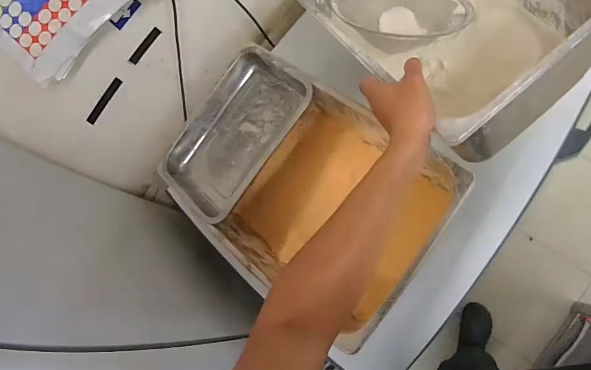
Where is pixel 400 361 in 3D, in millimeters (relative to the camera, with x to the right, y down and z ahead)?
(171, 323, 651)

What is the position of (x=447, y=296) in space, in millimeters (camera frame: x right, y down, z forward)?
(255, 201, 638)

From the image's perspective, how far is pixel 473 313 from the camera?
1.299 m

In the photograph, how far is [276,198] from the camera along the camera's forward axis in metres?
0.773

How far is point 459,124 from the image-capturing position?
38.3cm

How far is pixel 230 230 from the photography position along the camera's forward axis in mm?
719

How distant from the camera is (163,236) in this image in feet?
2.879

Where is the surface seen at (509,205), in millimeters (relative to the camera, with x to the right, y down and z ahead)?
(365, 44, 613)

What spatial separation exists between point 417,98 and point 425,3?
1.312 feet

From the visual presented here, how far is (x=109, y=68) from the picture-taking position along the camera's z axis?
73.1 cm

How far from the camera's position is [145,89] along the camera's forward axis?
0.826 metres

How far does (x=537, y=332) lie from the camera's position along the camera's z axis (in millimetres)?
1214

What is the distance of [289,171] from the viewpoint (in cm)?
76.8
